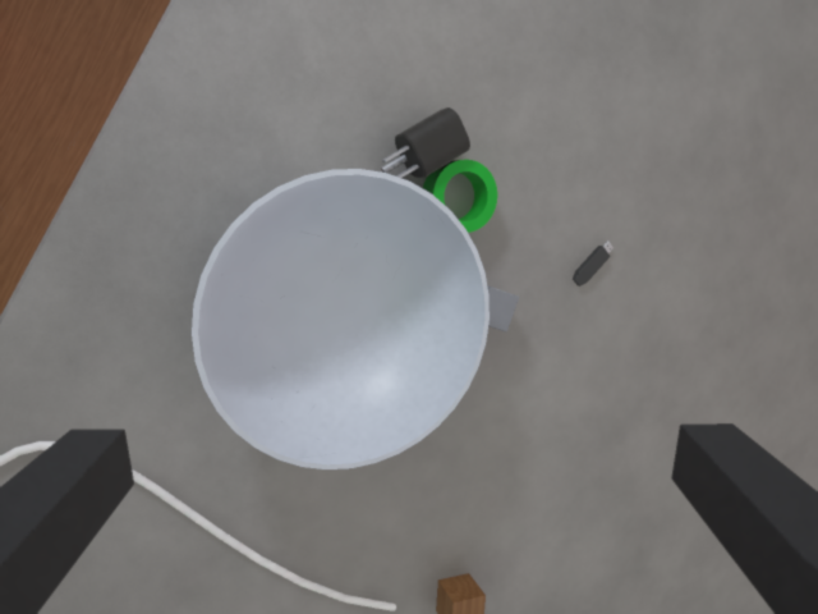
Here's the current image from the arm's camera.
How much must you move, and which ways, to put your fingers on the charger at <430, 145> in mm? Right 17mm, up 38mm and forward 278mm.
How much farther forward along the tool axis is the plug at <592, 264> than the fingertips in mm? 343mm.
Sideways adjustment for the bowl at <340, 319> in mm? Left 40mm.
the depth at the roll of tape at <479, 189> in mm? 383mm.
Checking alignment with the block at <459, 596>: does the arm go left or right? Right.
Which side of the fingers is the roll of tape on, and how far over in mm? Right 52mm.
